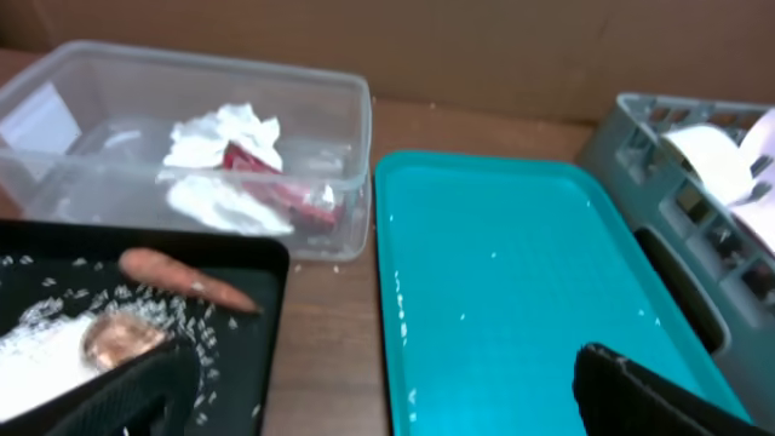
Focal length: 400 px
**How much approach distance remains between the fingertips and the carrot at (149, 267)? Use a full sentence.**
Along where the gripper points, the separation between its tips and the carrot at (149, 267) is 0.205 m.

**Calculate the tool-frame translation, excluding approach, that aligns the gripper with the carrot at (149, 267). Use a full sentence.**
The in-plane displacement from the gripper axis to the carrot at (149, 267) amounts to 0.200 m left and 0.108 m down.

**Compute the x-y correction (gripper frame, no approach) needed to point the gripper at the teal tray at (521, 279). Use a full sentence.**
In the gripper frame, pointing the fingers straight at the teal tray at (521, 279) calls for a shift of 0.138 m right and 0.163 m down.

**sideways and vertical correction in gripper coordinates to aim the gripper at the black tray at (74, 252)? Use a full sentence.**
To center the black tray at (74, 252) on the tool axis, the gripper moves 0.274 m left and 0.104 m down.

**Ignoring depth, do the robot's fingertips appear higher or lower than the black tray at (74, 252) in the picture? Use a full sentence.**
In the picture, the robot's fingertips appear lower than the black tray at (74, 252).

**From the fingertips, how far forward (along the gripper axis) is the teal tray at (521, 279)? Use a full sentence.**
Along the gripper's pointing direction, the teal tray at (521, 279) lies ahead of the fingertips by 0.268 m.

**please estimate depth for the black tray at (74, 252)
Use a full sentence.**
The range from the camera to the black tray at (74, 252) is 0.341 m.

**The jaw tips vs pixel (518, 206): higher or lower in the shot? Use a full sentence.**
The jaw tips are lower in the shot.

